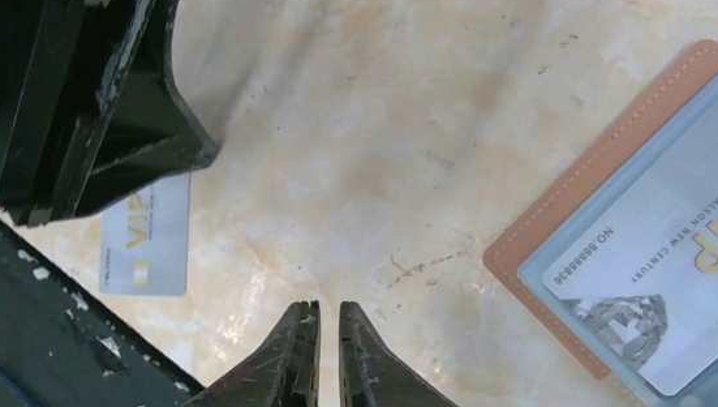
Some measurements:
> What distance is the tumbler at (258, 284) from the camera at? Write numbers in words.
Can't see any tumbler.
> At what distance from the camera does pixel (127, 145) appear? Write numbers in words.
Twenty centimetres.
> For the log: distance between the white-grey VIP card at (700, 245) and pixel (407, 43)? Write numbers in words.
Thirteen centimetres.
